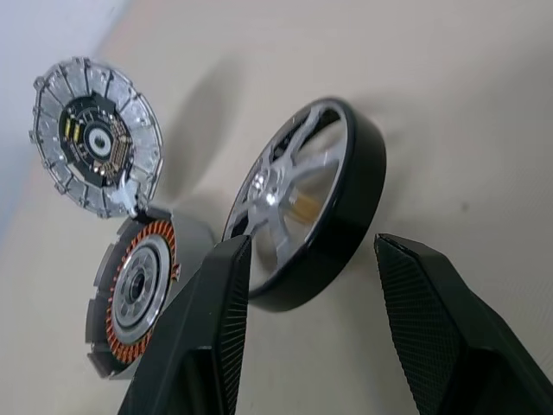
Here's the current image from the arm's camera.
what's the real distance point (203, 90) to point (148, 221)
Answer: Between point (203, 90) and point (148, 221), the distance is 11.7 centimetres.
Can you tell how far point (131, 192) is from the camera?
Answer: The z-distance from the camera to point (131, 192) is 20.1 centimetres.
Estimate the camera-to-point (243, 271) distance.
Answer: The depth of point (243, 271) is 8.4 centimetres.
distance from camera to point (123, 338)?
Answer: The depth of point (123, 338) is 17.9 centimetres.
